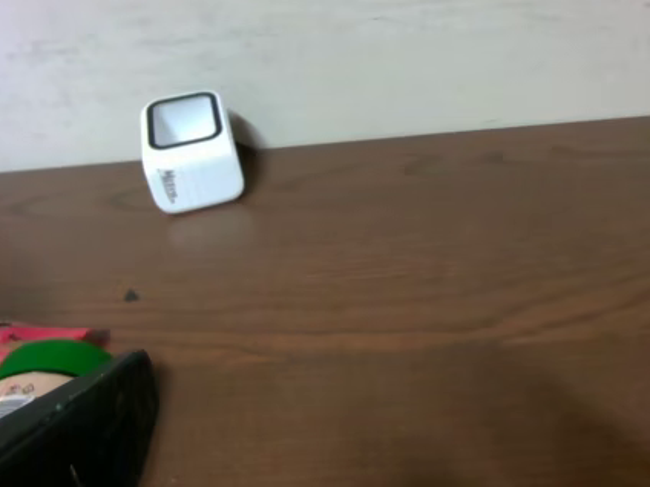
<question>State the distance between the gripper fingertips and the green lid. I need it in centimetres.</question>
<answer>23.3</answer>
